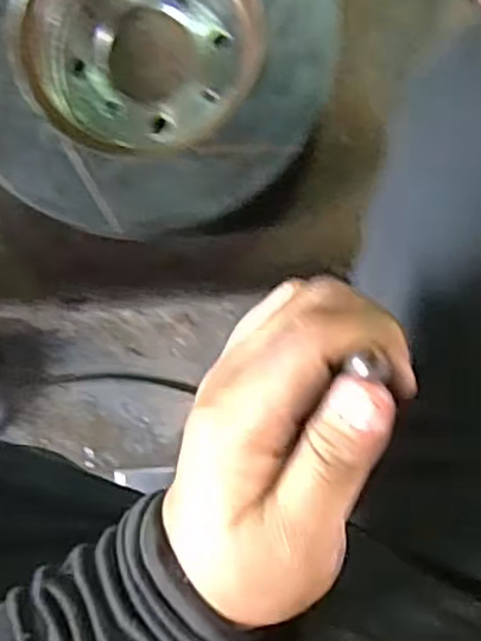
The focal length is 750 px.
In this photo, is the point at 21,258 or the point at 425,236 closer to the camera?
the point at 425,236

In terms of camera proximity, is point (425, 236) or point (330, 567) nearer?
point (330, 567)

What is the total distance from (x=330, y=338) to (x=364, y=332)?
0.035 ft

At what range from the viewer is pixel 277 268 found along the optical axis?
53.4 centimetres

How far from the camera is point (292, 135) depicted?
48.3cm

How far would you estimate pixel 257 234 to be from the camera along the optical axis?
0.532 m

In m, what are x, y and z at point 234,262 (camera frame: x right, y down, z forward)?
(-0.004, -0.041, 0.535)

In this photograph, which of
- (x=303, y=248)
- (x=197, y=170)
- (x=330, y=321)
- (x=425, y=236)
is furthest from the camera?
(x=303, y=248)

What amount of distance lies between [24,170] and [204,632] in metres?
0.350

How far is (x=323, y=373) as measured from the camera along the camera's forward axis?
205mm

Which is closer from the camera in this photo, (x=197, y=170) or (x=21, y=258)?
(x=197, y=170)

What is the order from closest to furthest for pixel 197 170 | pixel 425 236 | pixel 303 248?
pixel 425 236 → pixel 197 170 → pixel 303 248

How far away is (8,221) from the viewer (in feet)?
1.740

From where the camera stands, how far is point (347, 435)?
20.6cm

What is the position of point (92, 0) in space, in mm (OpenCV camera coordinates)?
(-101, -218, 526)

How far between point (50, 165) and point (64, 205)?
0.027 metres

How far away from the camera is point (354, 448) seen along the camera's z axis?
20.6 centimetres

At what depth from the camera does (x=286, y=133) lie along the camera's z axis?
48.2 cm

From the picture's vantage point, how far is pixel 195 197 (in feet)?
1.591

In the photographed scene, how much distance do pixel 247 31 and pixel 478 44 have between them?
8.55 inches

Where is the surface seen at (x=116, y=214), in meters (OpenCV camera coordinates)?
(-0.080, -0.069, 0.494)

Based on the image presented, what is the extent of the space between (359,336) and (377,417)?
0.023 meters
